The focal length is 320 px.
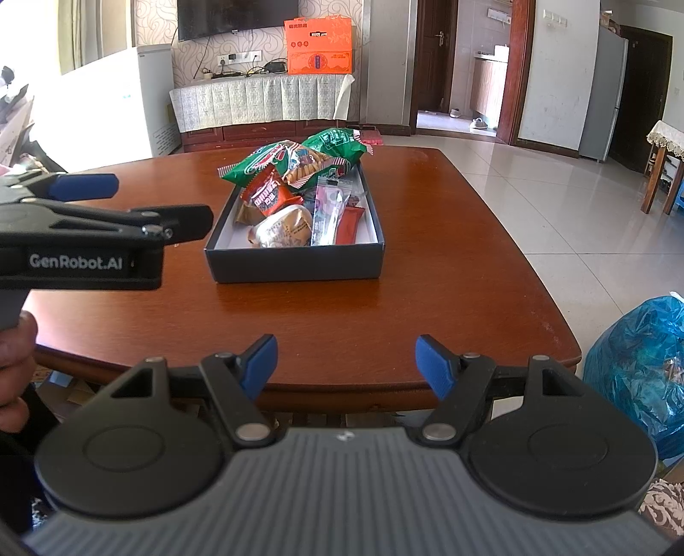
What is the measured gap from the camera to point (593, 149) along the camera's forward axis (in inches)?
92.91

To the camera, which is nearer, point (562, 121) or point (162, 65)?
point (162, 65)

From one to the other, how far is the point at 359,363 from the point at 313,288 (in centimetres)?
9.1

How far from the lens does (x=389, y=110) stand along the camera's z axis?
7.108 ft

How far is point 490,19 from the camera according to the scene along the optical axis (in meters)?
2.518

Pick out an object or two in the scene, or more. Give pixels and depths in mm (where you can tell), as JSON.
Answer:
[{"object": "dark blue box", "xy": [294, 263], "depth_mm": 282}, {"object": "orange gift box", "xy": [318, 44], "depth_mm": 1529}, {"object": "clear purple sachet", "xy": [326, 209]}, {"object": "brown wooden table", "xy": [384, 308], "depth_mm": 275}, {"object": "tan wrapped pastry", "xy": [284, 229], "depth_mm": 306}, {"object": "orange-red pack", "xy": [269, 196], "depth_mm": 331}]

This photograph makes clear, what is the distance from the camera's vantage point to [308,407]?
0.223 meters

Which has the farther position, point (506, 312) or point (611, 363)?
point (611, 363)

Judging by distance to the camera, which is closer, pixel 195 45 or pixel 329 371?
pixel 329 371

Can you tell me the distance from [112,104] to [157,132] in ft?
1.359

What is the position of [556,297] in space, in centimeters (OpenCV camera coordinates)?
(70.3, 12.0, 91.1)

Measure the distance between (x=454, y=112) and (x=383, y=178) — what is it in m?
3.266

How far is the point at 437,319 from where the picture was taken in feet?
0.866

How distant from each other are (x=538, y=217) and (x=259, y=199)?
4.783 ft

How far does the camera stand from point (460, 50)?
9.231 ft

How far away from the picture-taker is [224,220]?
32.8 centimetres

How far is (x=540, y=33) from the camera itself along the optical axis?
66.71 inches

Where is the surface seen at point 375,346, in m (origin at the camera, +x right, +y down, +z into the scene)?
(0.019, 0.065, 0.242)
